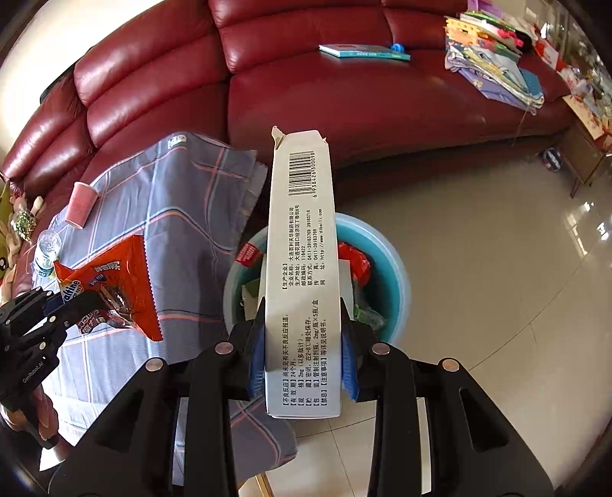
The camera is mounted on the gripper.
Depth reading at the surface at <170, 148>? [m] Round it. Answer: around 0.38 m
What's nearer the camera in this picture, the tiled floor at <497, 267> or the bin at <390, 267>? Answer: the bin
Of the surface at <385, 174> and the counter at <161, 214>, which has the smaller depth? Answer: the counter at <161, 214>
